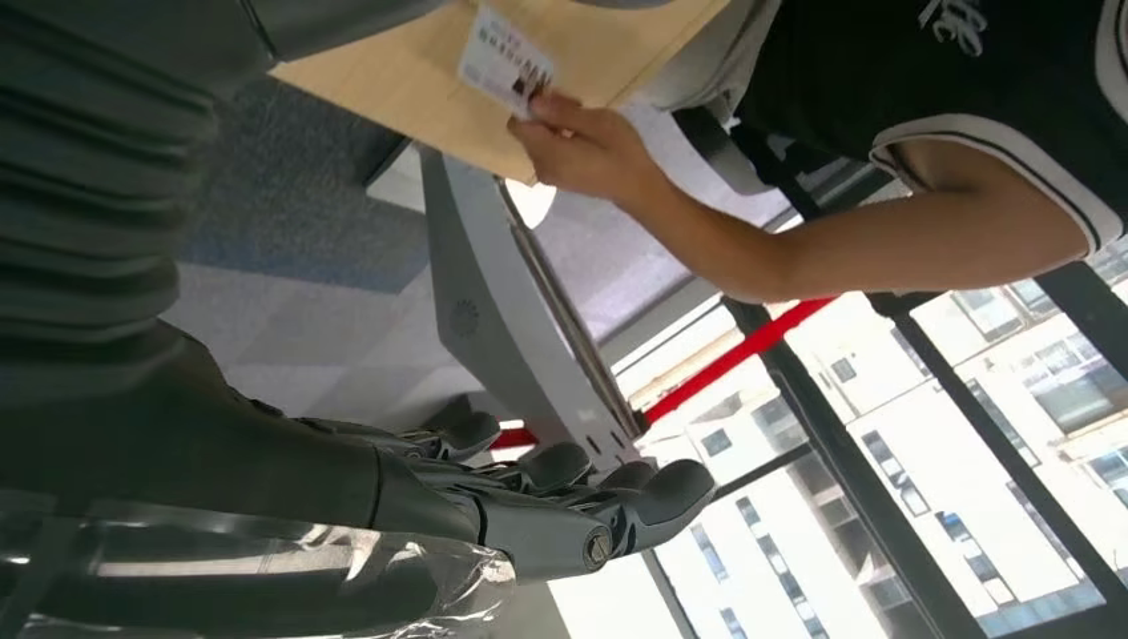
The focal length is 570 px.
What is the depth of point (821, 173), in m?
1.026
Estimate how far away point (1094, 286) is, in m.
2.145
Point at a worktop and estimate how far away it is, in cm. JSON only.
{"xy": [401, 85], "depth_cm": 44.1}
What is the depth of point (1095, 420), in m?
2.607
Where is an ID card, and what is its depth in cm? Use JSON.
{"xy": [504, 64], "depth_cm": 46.8}
